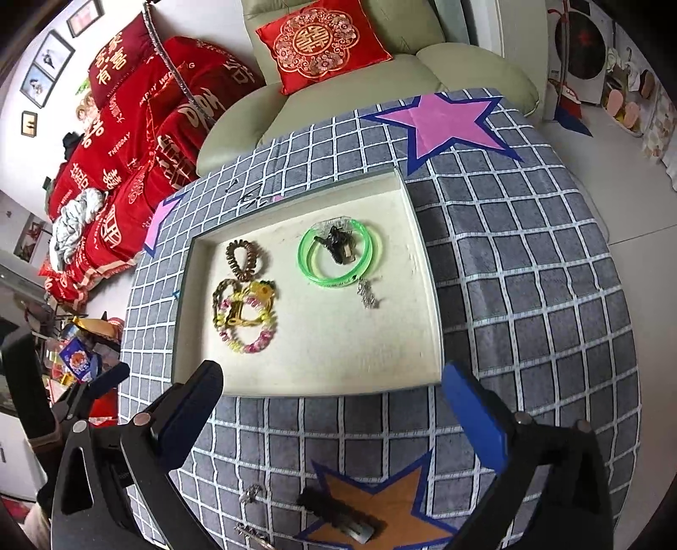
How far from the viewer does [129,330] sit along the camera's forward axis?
0.383m

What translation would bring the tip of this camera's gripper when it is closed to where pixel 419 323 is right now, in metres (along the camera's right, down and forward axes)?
(0.075, -0.007, 0.086)

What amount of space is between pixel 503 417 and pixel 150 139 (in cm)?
129.7

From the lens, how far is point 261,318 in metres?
0.268

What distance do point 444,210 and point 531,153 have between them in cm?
16.6

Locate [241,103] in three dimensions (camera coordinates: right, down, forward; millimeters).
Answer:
(-320, -658, 707)

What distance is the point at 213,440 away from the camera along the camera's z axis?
0.803 feet

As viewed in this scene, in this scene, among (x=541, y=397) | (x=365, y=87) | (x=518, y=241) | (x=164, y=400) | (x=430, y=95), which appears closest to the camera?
(x=164, y=400)

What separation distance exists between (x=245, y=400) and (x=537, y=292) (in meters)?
0.309

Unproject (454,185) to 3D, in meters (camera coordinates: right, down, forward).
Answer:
(0.136, -0.115, 0.250)

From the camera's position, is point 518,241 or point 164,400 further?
point 518,241

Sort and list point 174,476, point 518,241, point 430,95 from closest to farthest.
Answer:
point 518,241 < point 174,476 < point 430,95

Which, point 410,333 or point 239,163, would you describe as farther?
point 239,163

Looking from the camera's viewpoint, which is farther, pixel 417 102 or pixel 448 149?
pixel 417 102

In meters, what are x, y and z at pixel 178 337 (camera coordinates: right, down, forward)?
(-0.190, 0.060, 0.279)

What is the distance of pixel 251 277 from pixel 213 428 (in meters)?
0.188

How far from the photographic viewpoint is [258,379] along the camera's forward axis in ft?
0.821

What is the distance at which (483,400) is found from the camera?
0.072 meters

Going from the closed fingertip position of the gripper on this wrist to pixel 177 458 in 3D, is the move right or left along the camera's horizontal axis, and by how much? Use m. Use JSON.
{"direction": "left", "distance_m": 0.053}

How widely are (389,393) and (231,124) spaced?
2.752 feet

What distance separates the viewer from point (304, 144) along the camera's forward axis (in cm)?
37.0

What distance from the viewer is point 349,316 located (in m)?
0.240

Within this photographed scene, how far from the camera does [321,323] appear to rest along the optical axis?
0.810ft

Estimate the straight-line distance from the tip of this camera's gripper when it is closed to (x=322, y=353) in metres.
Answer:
0.110

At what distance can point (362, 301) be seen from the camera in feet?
0.786

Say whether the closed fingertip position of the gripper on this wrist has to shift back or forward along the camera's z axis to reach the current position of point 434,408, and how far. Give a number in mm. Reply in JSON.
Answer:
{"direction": "forward", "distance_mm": 57}

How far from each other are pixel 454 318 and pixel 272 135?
0.655m
